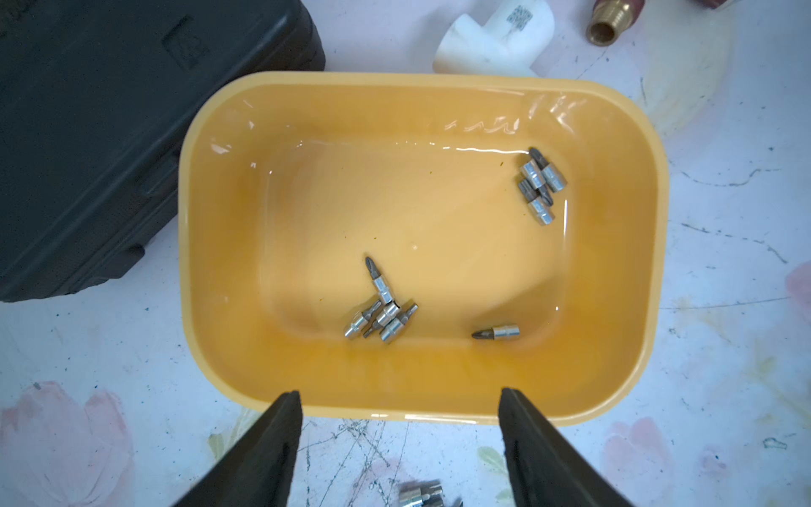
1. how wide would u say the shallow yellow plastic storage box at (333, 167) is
16.2cm
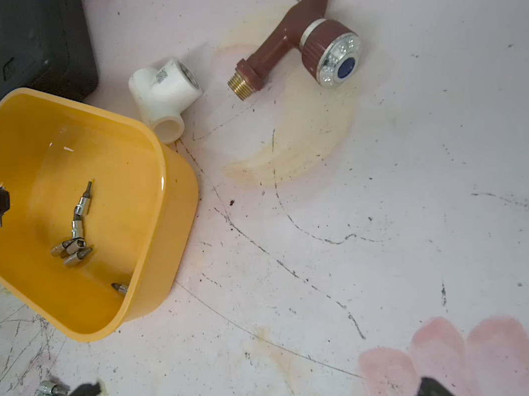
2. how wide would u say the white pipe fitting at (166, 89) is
5.9cm
